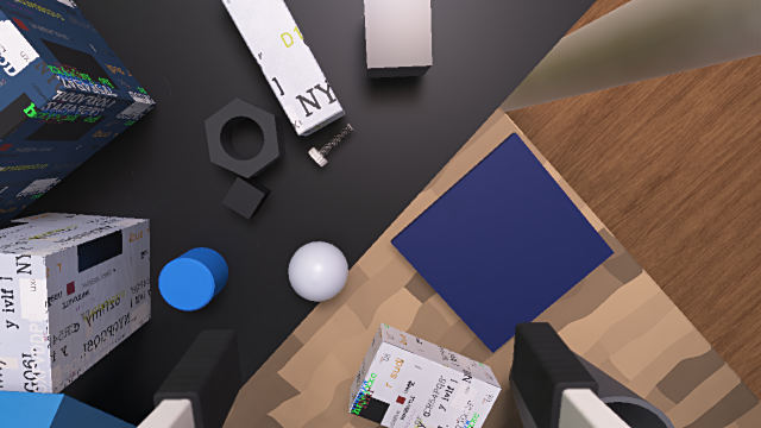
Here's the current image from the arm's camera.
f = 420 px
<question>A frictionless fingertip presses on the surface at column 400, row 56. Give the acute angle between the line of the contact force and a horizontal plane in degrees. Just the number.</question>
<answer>90</answer>
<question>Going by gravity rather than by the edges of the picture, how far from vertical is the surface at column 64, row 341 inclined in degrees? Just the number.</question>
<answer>0</answer>
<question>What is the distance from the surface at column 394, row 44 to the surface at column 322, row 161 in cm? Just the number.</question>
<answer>8</answer>
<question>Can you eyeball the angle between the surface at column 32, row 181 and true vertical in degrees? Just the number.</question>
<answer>0</answer>
